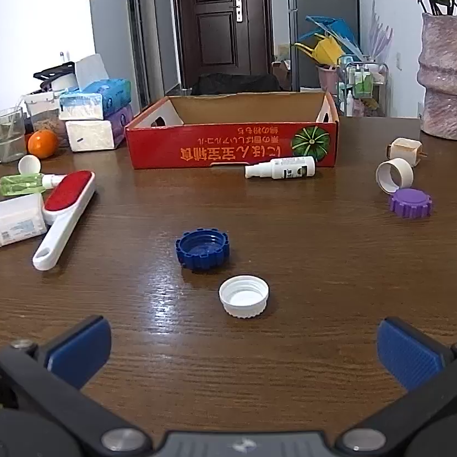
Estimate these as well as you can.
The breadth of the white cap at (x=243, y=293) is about 4 cm.
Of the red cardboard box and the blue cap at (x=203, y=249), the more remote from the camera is the red cardboard box.
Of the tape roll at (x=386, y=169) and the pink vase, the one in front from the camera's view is the tape roll.
